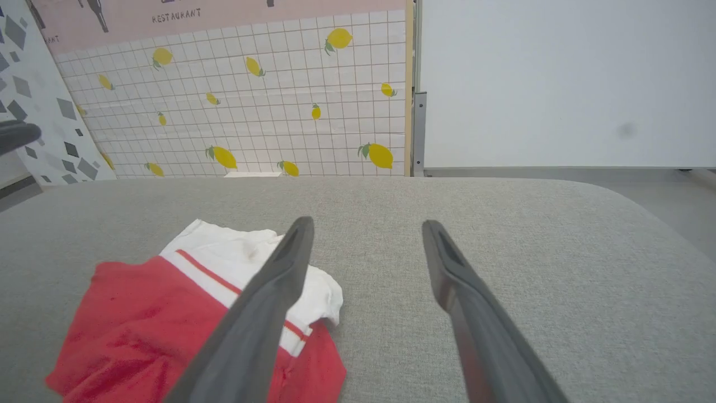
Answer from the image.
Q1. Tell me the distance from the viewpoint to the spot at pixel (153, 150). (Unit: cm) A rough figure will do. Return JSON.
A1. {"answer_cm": 107}

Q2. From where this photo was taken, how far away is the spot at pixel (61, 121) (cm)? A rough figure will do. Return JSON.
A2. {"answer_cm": 105}

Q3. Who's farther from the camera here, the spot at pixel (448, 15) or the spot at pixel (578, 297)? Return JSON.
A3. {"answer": "spot at pixel (448, 15)"}

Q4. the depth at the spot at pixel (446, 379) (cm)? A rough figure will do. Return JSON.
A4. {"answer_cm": 17}

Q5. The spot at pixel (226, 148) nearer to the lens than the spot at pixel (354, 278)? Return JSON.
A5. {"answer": false}

